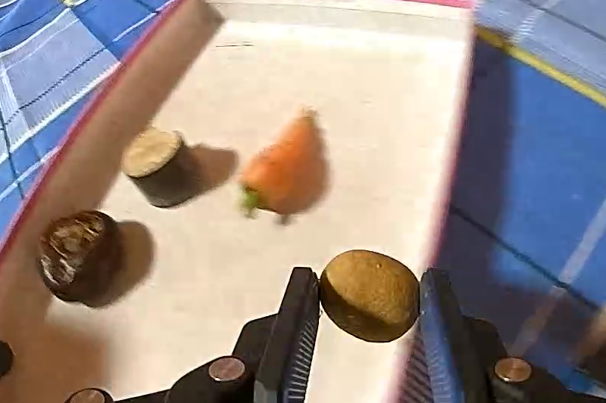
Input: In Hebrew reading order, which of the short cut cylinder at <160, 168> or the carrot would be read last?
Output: the short cut cylinder
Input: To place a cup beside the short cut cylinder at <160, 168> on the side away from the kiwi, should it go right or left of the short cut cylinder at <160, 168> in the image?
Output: left
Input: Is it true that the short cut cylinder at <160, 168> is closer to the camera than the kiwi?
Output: no
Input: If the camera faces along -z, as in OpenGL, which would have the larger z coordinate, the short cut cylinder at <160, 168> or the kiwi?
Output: the kiwi
